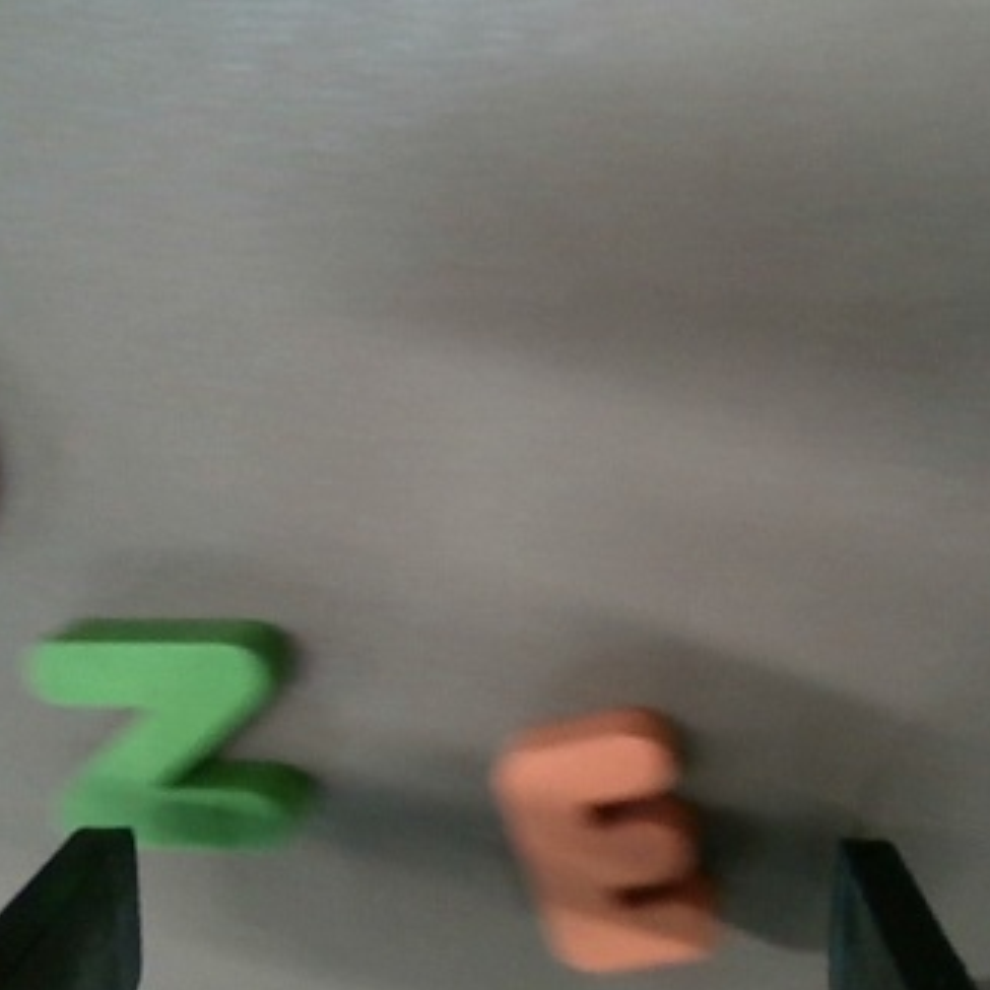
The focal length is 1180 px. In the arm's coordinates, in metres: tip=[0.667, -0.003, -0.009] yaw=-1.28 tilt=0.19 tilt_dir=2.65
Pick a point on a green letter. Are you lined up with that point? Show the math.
Green letter: at (172, 732)
Where the gripper would land: (486, 895)
Gap right in the picture ~ -0.036 m
Gap up in the picture ~ 0.030 m
Picture right, in the arm's axes = (cos(yaw), sin(yaw)) = (cos(-1.28), sin(-1.28)) = (0.287, -0.958)
Picture up, in the arm's axes = (-sin(yaw), cos(yaw)) = (0.958, 0.287)
Move = gap right * picture right + gap up * picture up = -0.036 * (0.287, -0.958) + 0.030 * (0.958, 0.287) = (0.018, 0.043) m
Target = tip + move = (0.667, -0.003) + (0.018, 0.043) = (0.685, 0.040) m
Length of the move = sqrt(0.018**2 + 0.043**2) = 0.047 m
Lined up (within 0.02 m)? 0.047 >= 0.02, so no
